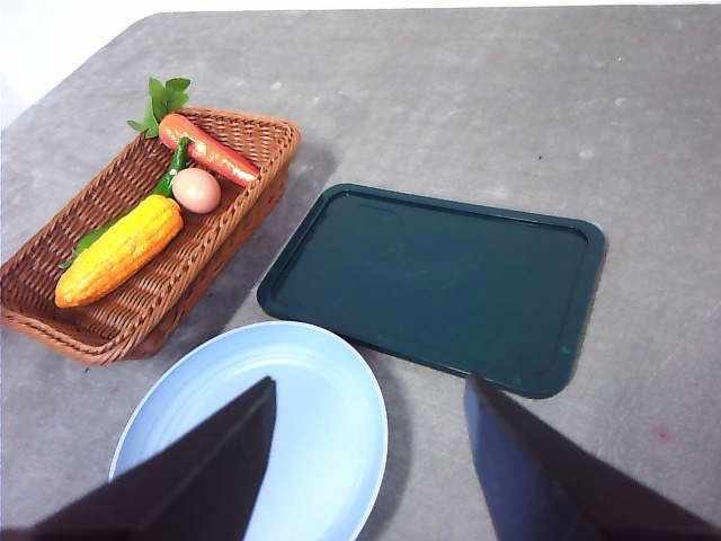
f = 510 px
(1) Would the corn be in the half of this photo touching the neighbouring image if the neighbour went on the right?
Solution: no
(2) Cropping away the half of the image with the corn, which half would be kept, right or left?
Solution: right
